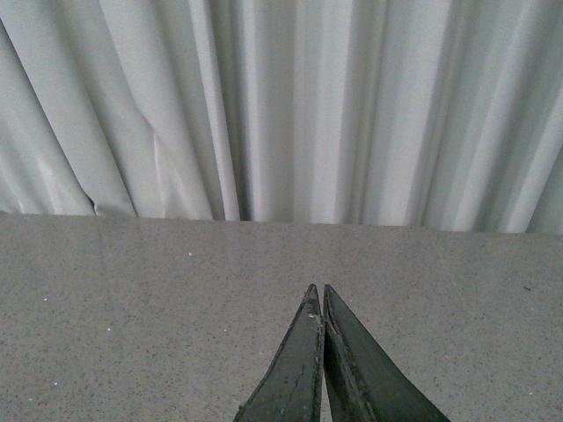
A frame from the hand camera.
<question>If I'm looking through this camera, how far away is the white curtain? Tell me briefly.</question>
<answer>The camera depth at the white curtain is 24 inches.</answer>
